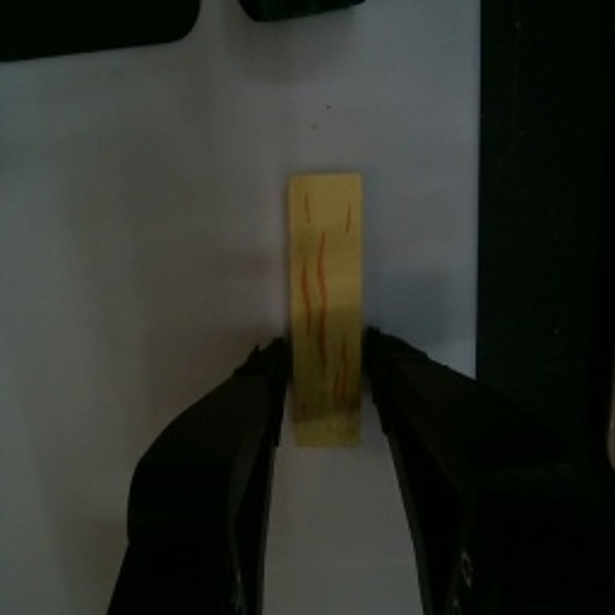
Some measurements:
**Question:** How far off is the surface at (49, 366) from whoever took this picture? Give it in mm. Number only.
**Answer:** 158

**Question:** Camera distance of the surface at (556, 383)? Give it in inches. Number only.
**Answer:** 6.2

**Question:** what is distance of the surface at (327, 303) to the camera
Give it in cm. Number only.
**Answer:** 13.6

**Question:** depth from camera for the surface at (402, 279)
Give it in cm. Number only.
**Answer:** 15.5

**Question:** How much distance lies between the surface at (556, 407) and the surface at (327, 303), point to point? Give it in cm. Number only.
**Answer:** 10.5

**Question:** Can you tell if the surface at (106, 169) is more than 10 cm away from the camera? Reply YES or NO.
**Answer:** YES

